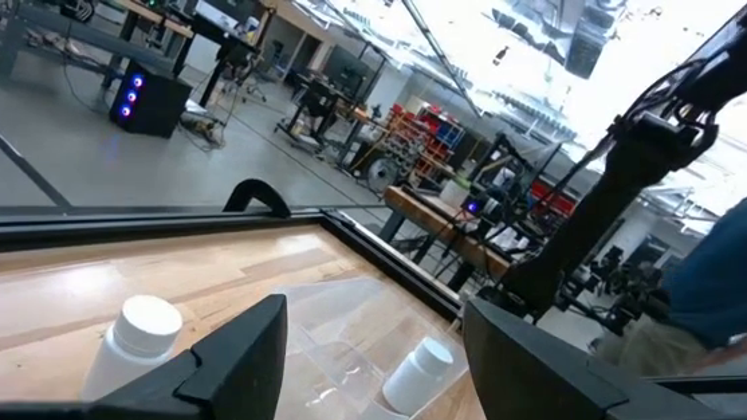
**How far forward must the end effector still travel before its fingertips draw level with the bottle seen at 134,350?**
11.8 centimetres

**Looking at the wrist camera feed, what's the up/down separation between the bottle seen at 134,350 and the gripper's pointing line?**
8.8 centimetres down

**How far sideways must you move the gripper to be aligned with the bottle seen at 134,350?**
13.1 centimetres left

